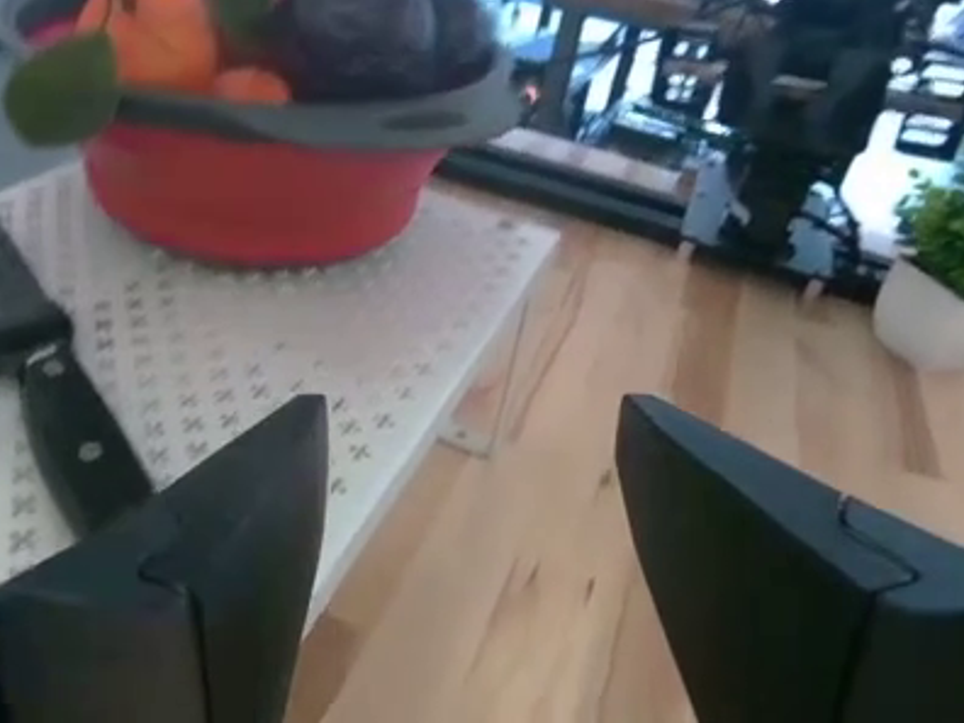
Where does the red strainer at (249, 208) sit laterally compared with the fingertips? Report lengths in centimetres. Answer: 6.8 cm to the left.
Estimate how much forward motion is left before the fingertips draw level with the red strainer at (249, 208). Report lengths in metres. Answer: 0.170 m.
